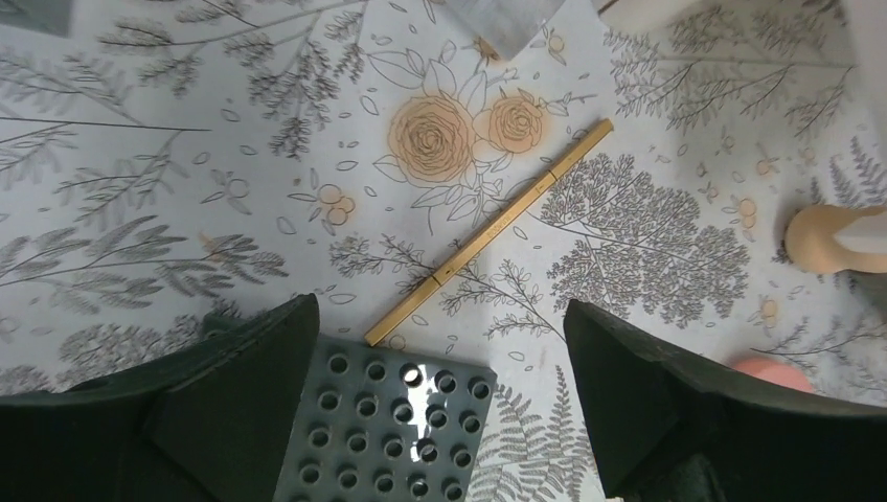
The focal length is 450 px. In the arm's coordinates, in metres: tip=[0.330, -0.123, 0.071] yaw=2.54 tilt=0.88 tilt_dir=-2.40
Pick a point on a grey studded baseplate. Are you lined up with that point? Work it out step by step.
Grey studded baseplate: pixel (389, 420)
Going straight down, the gripper lands at: (410, 295)
Gap right in the image ~ -0.010 m
Gap up in the image ~ -0.055 m
Image right, in the arm's axes = (cos(yaw), sin(yaw)) = (cos(2.54), sin(2.54)) = (-0.824, 0.566)
Image up, in the arm's axes = (-sin(yaw), cos(yaw)) = (-0.566, -0.824)
Move = gap right * image right + gap up * image up = -0.010 * (-0.824, 0.566) + (-0.055) * (-0.566, -0.824) = (0.039, 0.040) m
Target = tip + move = (0.330, -0.123) + (0.039, 0.040) = (0.369, -0.083) m
Length of the move = sqrt(0.039**2 + 0.040**2) = 0.056 m
Lined up (within 0.02 m)? 0.056 >= 0.02, so no
